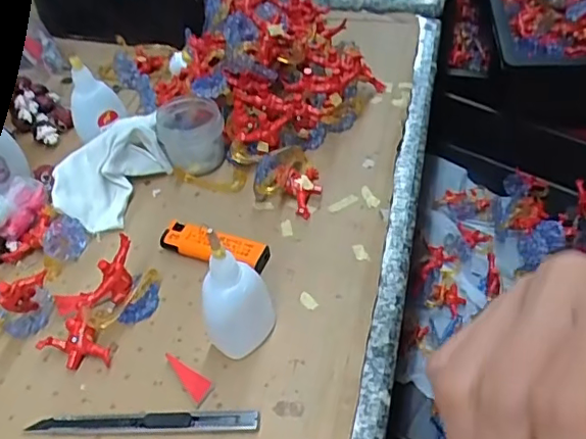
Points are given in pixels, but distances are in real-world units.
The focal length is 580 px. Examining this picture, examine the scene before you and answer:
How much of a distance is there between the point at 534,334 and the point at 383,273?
0.255m

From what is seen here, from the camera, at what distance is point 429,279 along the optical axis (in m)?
0.671

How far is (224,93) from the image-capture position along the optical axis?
0.492 metres

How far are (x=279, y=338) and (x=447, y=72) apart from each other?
0.608 metres

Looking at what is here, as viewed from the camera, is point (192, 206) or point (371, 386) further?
point (192, 206)

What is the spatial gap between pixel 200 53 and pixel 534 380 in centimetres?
50.2

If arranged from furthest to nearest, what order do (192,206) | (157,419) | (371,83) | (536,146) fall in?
(536,146), (371,83), (192,206), (157,419)

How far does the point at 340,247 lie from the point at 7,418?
244mm

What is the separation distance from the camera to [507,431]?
150mm

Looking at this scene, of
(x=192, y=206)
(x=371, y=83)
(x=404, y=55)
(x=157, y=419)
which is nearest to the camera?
(x=157, y=419)

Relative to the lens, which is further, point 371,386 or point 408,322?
point 408,322

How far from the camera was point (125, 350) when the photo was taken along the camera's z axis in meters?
0.383

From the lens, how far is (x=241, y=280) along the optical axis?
33.7 cm

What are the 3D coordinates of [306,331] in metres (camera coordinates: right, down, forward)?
(0.009, 0.073, 0.380)

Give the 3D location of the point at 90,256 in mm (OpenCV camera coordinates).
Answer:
(-156, 29, 447)

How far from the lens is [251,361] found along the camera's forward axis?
36.8cm

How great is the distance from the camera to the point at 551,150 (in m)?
0.810

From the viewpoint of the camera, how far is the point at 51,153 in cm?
54.1

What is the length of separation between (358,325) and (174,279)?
138mm

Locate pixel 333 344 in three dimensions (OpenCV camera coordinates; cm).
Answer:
(2.6, 8.0, 37.3)

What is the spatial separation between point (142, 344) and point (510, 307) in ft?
0.878

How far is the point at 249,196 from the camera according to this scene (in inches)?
18.55

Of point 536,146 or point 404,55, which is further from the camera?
point 536,146
